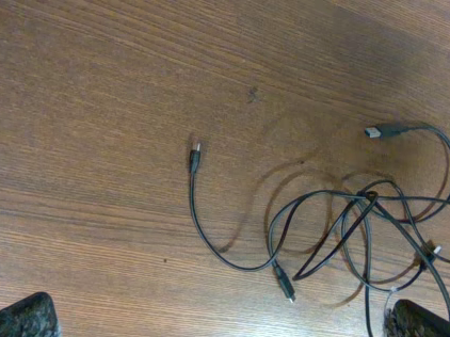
Relative to the gripper, the small plug at (386, 129) is on the right.
The small plug at (386, 129) appears at a camera distance of 37.7 centimeters.
